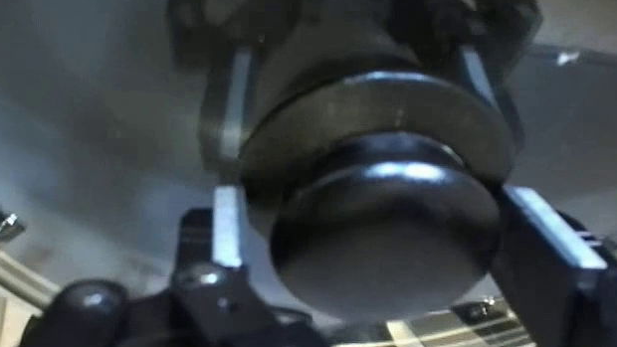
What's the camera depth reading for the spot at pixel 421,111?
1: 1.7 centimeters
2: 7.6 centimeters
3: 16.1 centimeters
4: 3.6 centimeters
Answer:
3
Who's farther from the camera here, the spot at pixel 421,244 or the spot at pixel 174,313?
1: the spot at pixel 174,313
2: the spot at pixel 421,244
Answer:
2
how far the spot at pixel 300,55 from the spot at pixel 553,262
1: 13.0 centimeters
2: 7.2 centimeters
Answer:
2
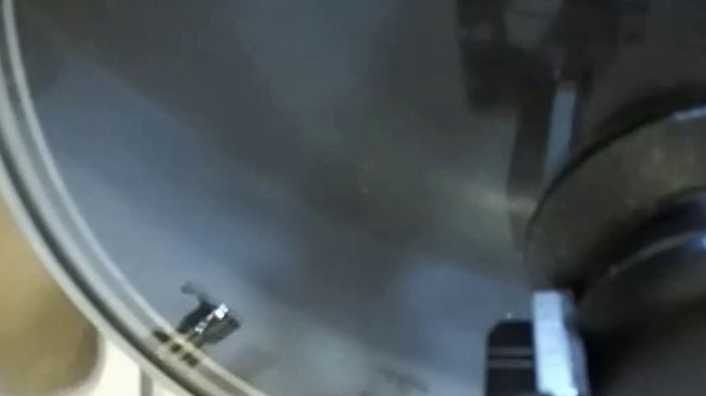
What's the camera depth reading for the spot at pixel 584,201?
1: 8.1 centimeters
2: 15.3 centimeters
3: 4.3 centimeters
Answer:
2
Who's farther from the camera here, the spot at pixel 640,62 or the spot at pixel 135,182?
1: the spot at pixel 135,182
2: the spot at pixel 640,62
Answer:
1
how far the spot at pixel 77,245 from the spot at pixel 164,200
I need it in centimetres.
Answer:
1.8 centimeters
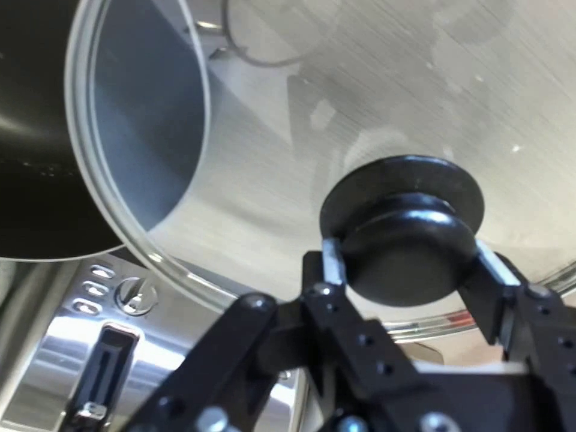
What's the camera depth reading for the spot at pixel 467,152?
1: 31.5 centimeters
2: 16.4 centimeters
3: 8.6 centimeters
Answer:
1
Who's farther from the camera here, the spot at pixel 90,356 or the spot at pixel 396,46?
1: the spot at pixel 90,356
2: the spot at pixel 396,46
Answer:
1
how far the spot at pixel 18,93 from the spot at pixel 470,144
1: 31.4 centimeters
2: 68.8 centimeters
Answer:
1
